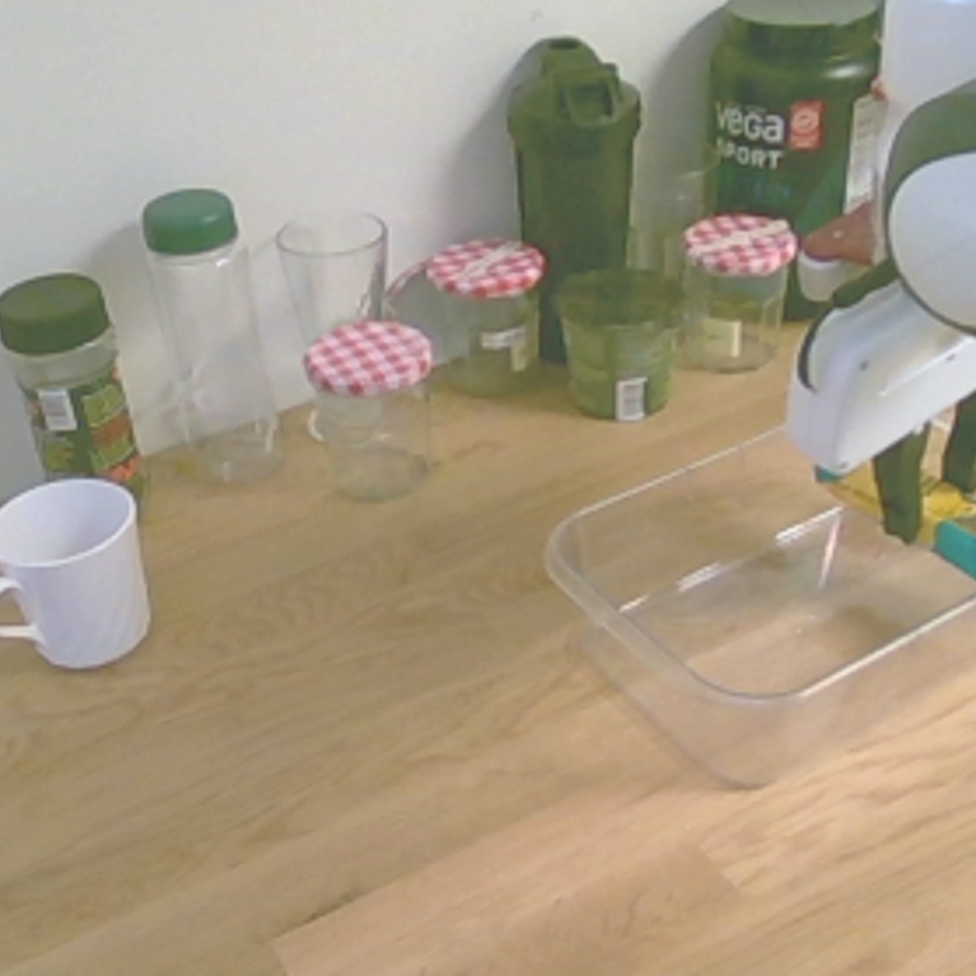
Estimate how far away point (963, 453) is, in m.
0.746
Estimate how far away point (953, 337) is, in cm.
65.5
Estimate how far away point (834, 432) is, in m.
0.639
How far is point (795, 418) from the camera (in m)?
0.658
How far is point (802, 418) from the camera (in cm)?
65.3
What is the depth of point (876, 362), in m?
0.624
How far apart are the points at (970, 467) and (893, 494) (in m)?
0.047
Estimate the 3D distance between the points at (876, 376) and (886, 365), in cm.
0.7
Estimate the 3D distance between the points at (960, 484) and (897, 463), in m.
0.068
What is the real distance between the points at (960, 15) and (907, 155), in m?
0.089
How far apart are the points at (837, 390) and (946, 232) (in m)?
0.152
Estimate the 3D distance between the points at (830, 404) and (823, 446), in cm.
2.4
